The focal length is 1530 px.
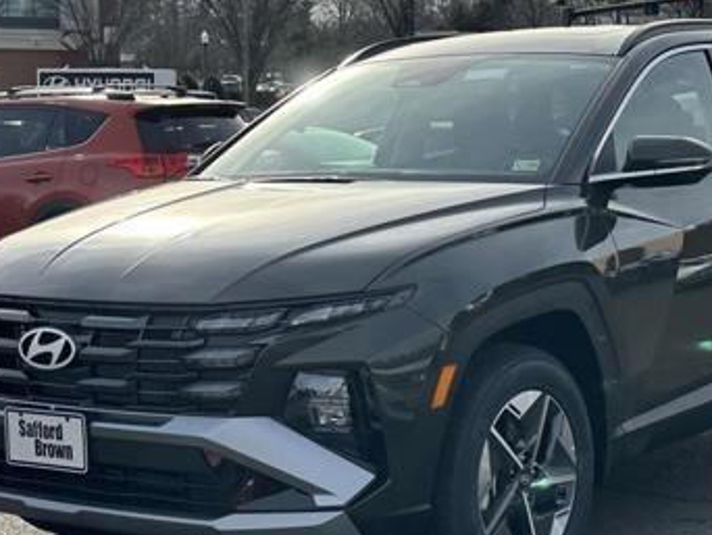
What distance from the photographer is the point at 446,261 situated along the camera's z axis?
438 cm

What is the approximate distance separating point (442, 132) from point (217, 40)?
7160 cm

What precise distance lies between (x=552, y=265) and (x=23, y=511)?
173 cm

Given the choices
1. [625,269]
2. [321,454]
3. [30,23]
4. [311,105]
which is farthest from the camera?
[30,23]

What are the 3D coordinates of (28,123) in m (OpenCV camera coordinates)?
(-2.56, -1.12, 12.09)

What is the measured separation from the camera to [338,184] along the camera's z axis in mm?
5264

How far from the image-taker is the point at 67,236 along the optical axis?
4778 mm

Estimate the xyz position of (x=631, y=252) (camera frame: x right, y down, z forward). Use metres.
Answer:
(0.92, -0.05, 5.04)

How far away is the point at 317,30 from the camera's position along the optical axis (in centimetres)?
7257

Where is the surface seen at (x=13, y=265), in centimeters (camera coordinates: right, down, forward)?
(-102, -1, 464)

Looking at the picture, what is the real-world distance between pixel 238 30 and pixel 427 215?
68.7 metres

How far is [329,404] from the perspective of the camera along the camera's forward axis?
4.14 metres

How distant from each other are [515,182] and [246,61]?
188ft

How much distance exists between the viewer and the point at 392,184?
5148 mm

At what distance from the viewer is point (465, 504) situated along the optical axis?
4.34 m

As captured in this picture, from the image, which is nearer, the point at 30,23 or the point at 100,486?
the point at 100,486

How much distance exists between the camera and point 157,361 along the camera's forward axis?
4.20 metres

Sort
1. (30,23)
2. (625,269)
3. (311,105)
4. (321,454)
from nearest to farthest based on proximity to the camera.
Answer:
(321,454) → (625,269) → (311,105) → (30,23)

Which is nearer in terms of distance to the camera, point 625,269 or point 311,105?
point 625,269

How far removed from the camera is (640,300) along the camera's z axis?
5.06 metres

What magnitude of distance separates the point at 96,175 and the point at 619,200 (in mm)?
7187

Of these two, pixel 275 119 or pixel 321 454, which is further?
pixel 275 119

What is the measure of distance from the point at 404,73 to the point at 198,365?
214cm
